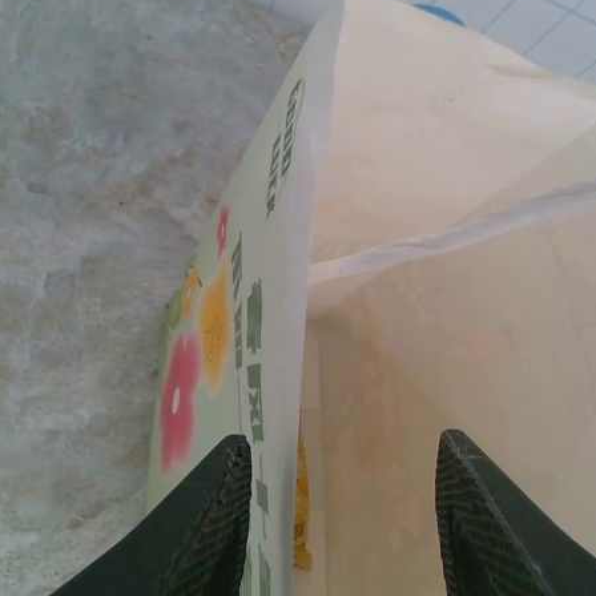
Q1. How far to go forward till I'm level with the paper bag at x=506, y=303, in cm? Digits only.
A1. 12.6

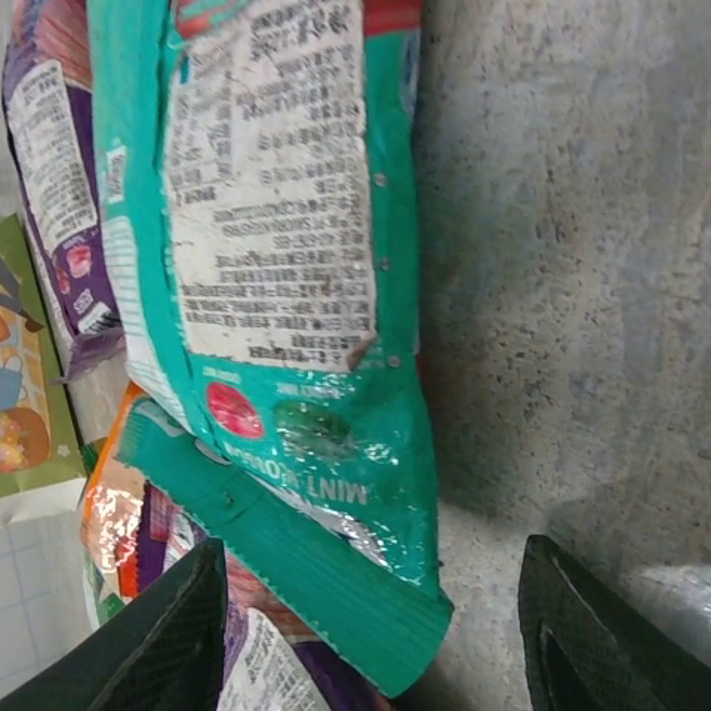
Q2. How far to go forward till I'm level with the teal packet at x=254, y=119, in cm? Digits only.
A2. 2.8

